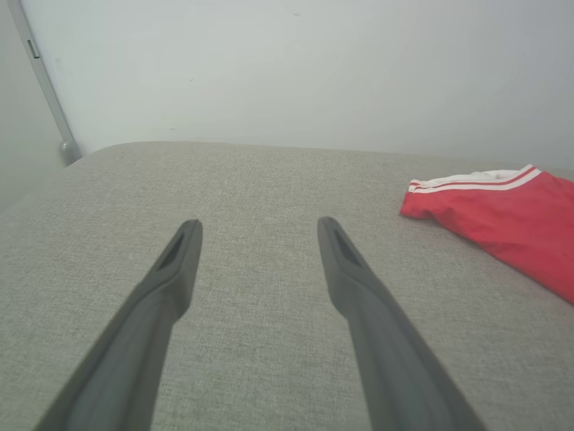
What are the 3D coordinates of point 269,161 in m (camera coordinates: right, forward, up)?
(-0.024, 0.386, 0.072)

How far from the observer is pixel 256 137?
64.1 cm

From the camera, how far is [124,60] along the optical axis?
568 millimetres

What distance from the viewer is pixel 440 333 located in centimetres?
19.5

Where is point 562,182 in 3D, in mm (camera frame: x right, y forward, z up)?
(280, 297, 33)

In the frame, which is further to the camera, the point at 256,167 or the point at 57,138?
the point at 57,138

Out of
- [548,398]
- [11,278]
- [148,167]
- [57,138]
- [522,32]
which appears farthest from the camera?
[57,138]

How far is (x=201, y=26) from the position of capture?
52.0 centimetres

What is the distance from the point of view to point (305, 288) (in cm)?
21.7

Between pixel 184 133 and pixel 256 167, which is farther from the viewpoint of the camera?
pixel 184 133

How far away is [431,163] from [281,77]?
0.330 m

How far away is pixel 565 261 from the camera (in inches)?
8.79

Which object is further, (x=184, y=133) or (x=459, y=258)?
(x=184, y=133)

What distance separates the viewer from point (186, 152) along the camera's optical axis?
0.418 m

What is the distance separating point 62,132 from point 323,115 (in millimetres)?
613

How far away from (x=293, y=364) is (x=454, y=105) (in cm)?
57.8

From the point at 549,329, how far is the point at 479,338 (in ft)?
0.173

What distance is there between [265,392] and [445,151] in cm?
60.7

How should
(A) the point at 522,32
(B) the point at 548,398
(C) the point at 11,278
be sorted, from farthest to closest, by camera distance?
(A) the point at 522,32 > (C) the point at 11,278 > (B) the point at 548,398

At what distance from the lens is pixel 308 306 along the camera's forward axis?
0.206m

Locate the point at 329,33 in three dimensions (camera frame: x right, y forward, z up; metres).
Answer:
(0.075, 0.509, 0.324)

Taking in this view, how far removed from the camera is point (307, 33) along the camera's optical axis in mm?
512

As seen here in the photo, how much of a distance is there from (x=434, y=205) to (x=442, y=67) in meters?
0.390
